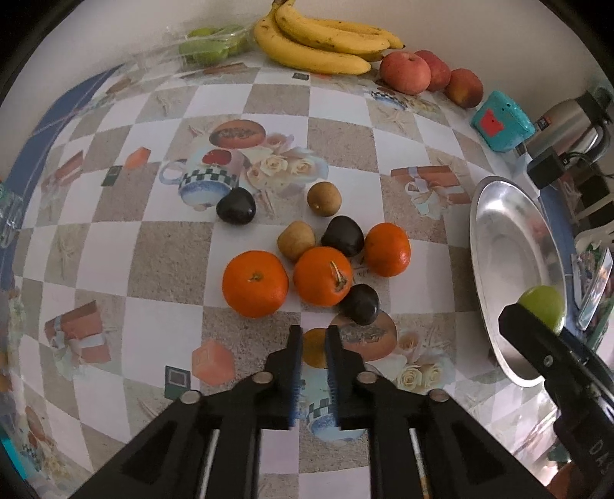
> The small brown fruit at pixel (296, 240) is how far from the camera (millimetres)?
~144mm
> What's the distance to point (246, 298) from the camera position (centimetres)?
~12.3cm
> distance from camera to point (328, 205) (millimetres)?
~157mm
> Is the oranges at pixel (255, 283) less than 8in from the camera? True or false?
true
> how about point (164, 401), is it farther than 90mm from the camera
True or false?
true
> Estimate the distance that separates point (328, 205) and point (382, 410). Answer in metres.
~0.130m
